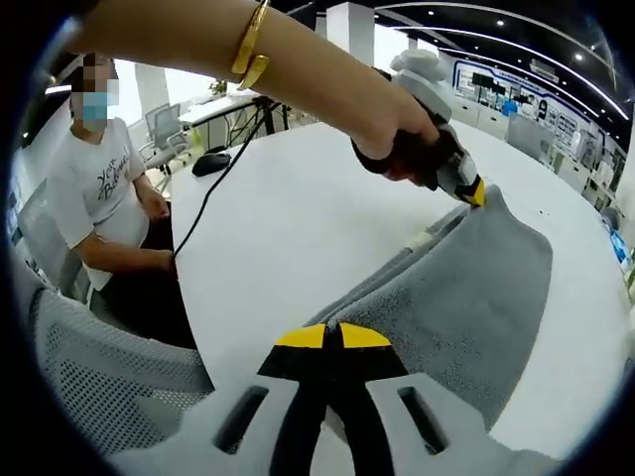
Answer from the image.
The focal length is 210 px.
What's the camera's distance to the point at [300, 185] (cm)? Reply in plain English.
The camera depth at the point at [300, 185] is 34.0 centimetres.
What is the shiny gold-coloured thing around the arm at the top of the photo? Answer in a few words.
A bracelet
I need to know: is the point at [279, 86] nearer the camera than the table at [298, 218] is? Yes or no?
yes
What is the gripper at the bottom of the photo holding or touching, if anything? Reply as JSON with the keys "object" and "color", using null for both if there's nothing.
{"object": "cloth", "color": "grey"}
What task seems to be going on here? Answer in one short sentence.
Someone is using two hand-held grippers to fold or spread out a piece of fabric on a table.
